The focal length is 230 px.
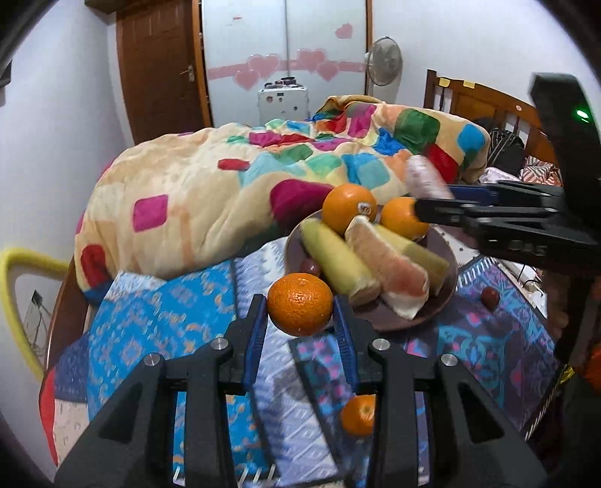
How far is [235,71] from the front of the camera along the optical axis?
142.5 centimetres

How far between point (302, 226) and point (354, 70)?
214.1cm

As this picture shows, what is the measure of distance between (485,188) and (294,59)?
199.6 centimetres

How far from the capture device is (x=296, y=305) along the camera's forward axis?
10.9cm

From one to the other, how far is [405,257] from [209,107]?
6.352 ft

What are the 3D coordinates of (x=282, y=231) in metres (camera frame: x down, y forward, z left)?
(-0.020, 0.428, 0.034)

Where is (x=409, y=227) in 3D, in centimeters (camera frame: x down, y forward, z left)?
(-1.6, 23.7, -12.0)

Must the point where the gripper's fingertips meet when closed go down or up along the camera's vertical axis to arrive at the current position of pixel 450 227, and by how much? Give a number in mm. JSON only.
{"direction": "up", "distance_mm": 44}

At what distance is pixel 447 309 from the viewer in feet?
0.64

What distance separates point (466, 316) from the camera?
0.605 feet

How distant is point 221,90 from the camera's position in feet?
4.89

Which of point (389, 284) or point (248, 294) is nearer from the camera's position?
point (389, 284)

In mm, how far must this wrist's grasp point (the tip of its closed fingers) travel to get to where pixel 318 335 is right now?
79

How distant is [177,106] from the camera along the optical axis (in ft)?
6.05

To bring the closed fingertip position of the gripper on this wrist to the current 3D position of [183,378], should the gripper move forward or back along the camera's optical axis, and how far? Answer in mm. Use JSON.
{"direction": "back", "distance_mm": 73}

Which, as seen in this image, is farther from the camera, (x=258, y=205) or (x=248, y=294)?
(x=258, y=205)

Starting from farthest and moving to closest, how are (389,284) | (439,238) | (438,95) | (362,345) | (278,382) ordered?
(438,95)
(439,238)
(389,284)
(278,382)
(362,345)

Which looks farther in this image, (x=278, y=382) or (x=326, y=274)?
(x=326, y=274)

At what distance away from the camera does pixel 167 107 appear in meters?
1.81

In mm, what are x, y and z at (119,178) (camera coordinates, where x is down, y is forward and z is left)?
(-165, 451, 478)

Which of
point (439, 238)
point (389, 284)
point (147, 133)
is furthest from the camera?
point (147, 133)

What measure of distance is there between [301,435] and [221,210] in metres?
0.39

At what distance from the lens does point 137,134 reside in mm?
1851

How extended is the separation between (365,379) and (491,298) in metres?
0.22

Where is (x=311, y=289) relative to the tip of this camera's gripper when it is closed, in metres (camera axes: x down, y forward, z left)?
(-0.011, -0.015, -0.005)

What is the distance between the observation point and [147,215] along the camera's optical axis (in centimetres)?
40.3
